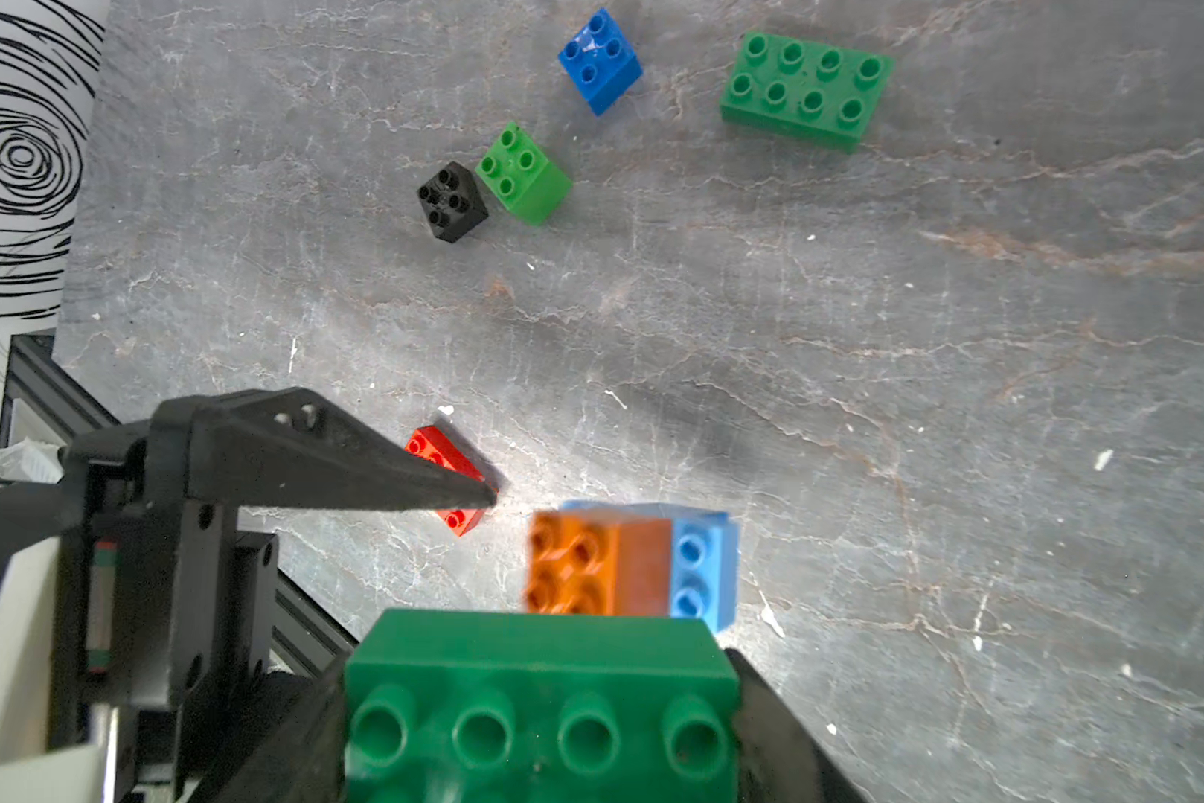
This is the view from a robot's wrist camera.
1. how big is the green square seen at column 528, row 183 lengthwise
In millimetres, please. Roughly is fine.
The maximum extent of the green square seen at column 528, row 183 is roughly 46 mm.
